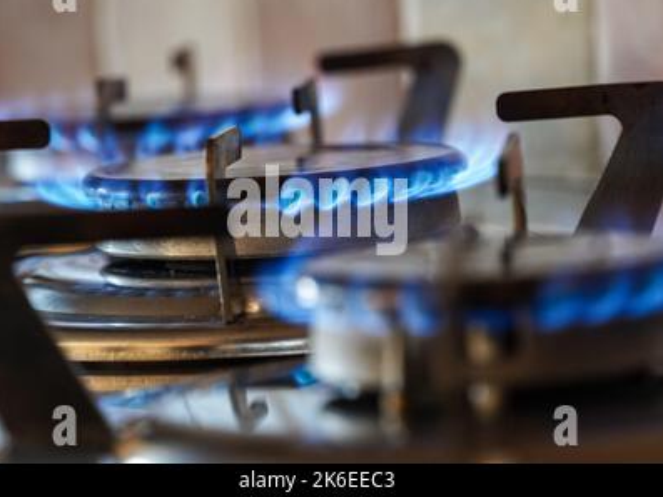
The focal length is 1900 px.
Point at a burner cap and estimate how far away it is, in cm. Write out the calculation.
Pixel: (253, 164)
Edge pixels: (86, 184), (463, 160)
Apparent size = sqrt((463 - 86)^2 + (184 - 160)^2) = 378 px
Actual size: about 7.5 cm
Depth = focal length * actual size / apparent size = 1900 * 7.5 / 378 = 37.7 cm
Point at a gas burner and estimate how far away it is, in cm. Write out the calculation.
Pixel: (278, 175)
Edge pixels: (97, 202), (465, 165)
Apparent size = sqrt((465 - 97)^2 + (202 - 165)^2) = 370 px
Actual size: about 7.2 cm
Depth = focal length * actual size / apparent size = 1900 * 7.2 / 370 = 37.0 cm
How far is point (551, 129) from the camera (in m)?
0.494
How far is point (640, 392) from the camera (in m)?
0.286
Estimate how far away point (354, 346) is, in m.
0.281
